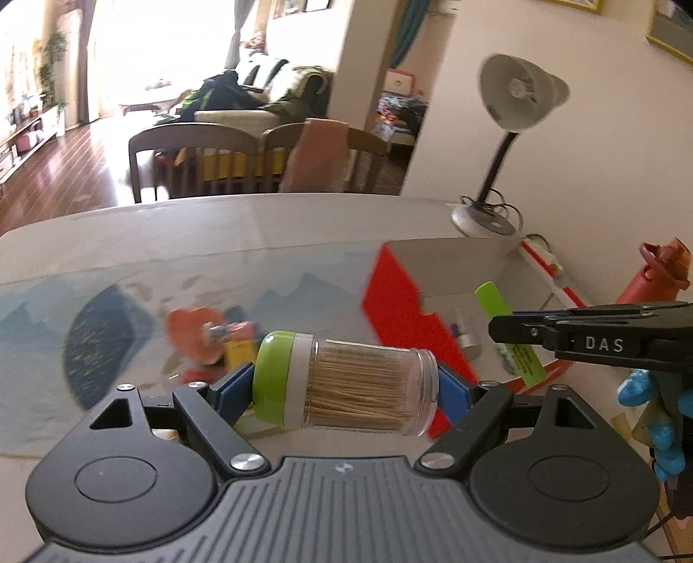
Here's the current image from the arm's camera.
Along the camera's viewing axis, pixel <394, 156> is 131.2 in out.
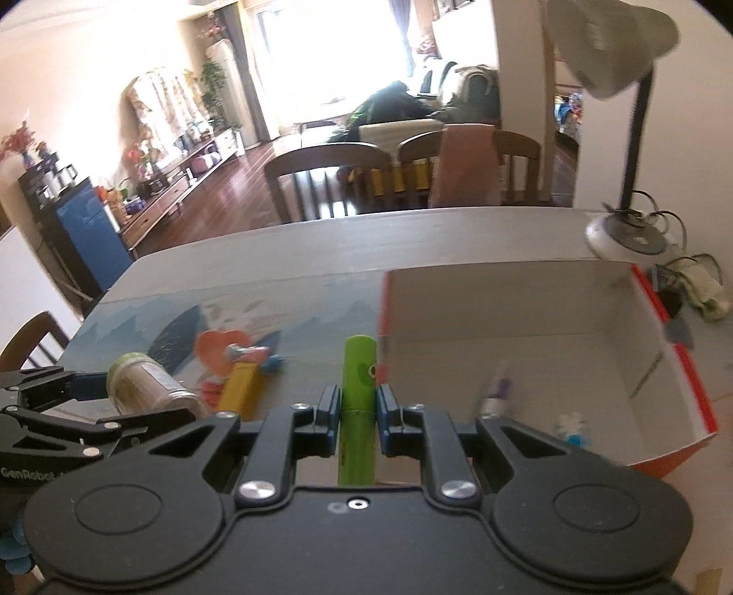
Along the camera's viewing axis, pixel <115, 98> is 84.3 in out.
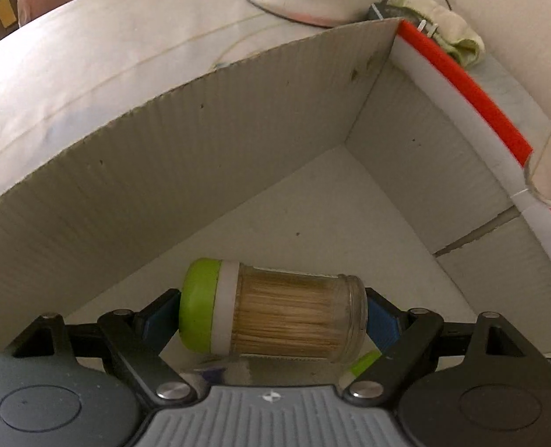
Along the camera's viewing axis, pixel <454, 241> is 6.9 in out.
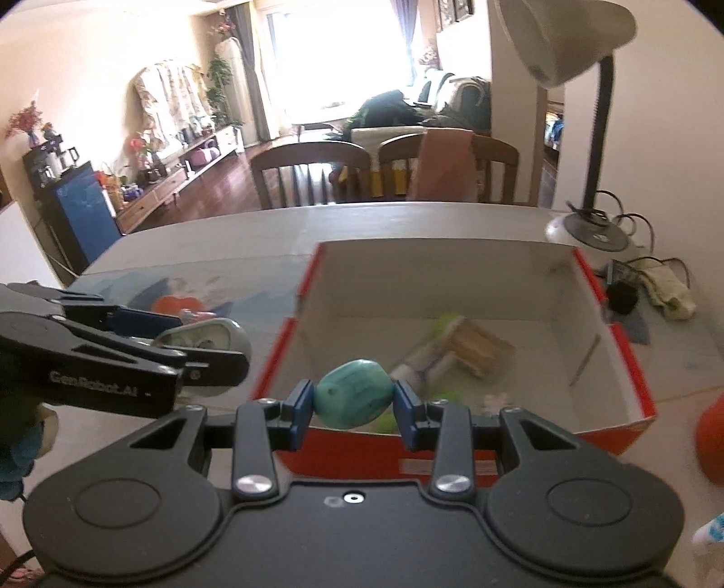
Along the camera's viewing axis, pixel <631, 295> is 12.9 in out.
